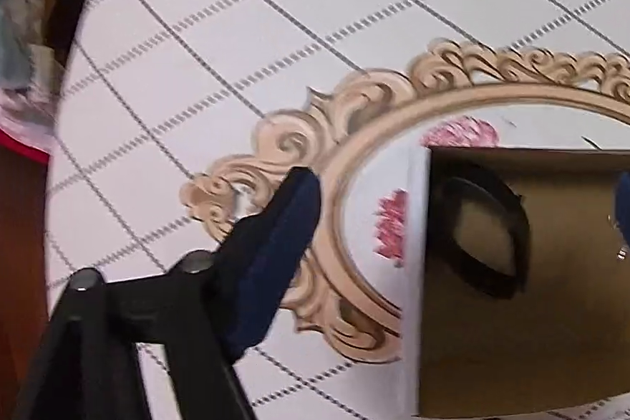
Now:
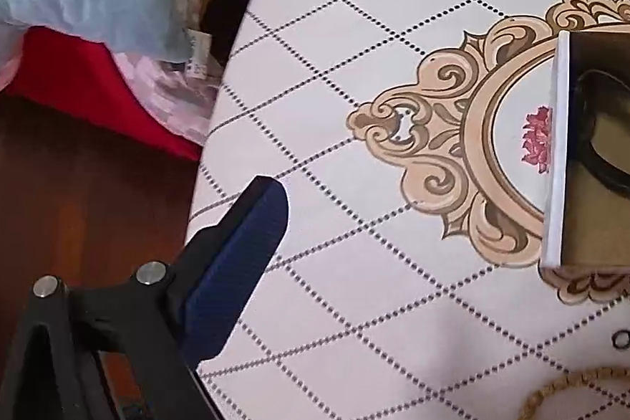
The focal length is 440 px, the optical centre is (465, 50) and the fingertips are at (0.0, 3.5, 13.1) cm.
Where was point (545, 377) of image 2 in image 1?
out of view
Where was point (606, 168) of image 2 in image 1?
[473, 266]
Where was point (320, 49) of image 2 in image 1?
[150, 101]
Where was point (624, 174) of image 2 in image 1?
[493, 272]
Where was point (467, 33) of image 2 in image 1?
[312, 90]
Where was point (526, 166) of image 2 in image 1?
[380, 259]
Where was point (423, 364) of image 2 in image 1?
out of view
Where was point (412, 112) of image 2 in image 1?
[250, 189]
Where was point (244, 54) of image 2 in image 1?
[74, 97]
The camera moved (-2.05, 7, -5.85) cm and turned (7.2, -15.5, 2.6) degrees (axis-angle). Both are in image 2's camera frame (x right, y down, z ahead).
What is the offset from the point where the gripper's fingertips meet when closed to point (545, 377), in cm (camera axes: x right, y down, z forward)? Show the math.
Same point in image 1: out of view, so can't triangulate
Depth ≈ 19.9 cm
Right of the camera ≈ 4.6 cm
Down from the camera ≈ 18.8 cm
From the fingertips = (right, down, depth) - fingertips = (4.6, 18.8, 19.9) - (0.0, 3.5, 13.1) = (4.6, 15.3, 6.8) cm
If I closed now, would that point be between the fingertips? no
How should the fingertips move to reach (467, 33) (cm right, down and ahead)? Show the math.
Same point in image 1: (312, 90)
Lens distortion: small
Without the rotation = (312, 90) rotated by (-7.2, 15.5, -2.6) degrees = (438, 147)
Disparity in y = 147 - 33 = 114 px
Pixels from centre = 147 - 50 = 97 px
Depth = (focal length × move down - pixels from centre × move ahead) / disparity = (440 × 7 - 97 × (-5.85)) / 114 = (3080 - (-567.45)) / 114 = 3647.45 / 114 = 32.0 cm
Right of the camera = (x - centre x) × depth / focal length = (467 - 465) × 32.0 / 440 = 0.1 cm
Down from the camera = (y - centre y) × depth / focal length = (33 - 50) × 32.0 / 440 = -1.2 cm
From the fingertips = (right, down, depth) - fingertips = (0.1, -1.2, 32.0) - (0.0, 3.5, 13.1) = (0.1, -4.7, 18.9) cm
If I closed now, would that point be between the fingertips? no
